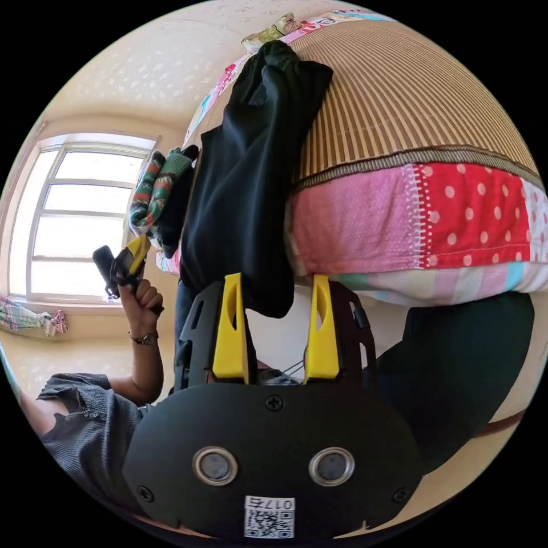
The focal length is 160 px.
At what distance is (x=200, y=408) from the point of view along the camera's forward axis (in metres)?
0.041

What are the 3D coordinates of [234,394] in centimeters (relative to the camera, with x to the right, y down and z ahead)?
(-1.4, 3.9, 4.6)

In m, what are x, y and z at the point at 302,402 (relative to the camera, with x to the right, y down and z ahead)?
(0.009, 0.041, 0.044)

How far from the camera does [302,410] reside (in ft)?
0.138

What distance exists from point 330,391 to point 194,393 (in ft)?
0.159

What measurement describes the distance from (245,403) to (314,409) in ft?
0.075

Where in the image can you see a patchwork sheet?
[411, 217]

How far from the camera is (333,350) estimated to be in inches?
2.63

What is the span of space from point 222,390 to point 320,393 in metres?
0.034

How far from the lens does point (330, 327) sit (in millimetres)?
76

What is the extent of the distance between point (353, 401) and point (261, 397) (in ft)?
0.104

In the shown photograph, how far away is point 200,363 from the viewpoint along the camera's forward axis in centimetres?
6.1

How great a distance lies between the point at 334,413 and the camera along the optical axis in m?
0.040

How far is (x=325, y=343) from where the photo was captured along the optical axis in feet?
0.229

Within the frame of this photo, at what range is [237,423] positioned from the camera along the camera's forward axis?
3.8 centimetres
